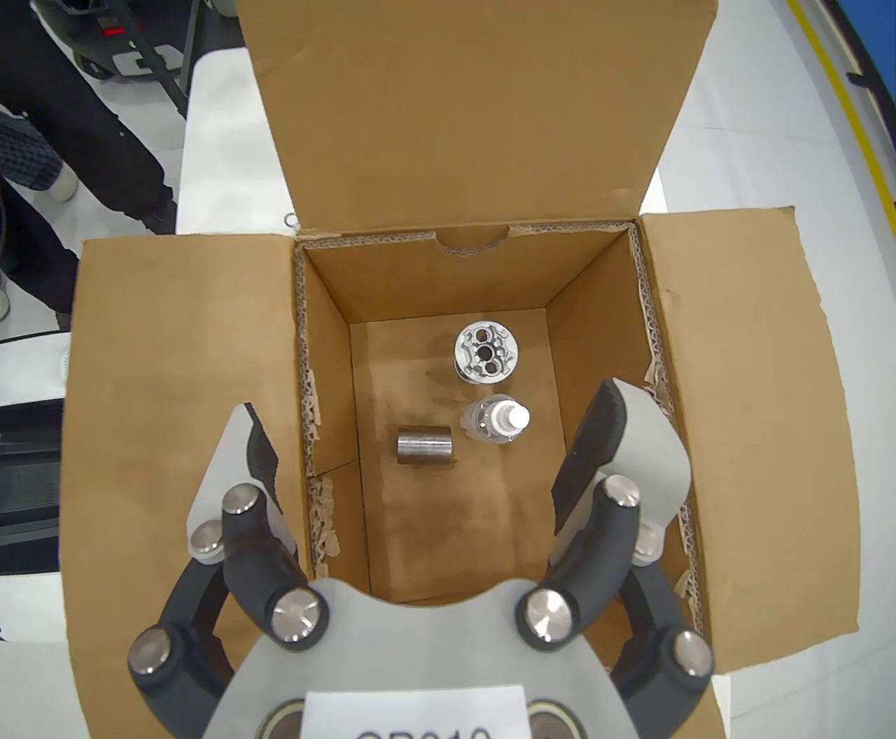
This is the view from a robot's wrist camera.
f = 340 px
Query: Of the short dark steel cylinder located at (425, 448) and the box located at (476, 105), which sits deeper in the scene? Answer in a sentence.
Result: Between the short dark steel cylinder located at (425, 448) and the box located at (476, 105), the one lying at greater depth is the short dark steel cylinder.
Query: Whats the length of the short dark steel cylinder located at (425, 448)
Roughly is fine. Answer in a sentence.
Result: The physical length of the short dark steel cylinder located at (425, 448) comes to roughly 52 mm.
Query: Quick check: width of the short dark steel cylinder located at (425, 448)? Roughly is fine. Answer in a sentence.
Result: Width-wise, the short dark steel cylinder located at (425, 448) comes in at 34 mm.
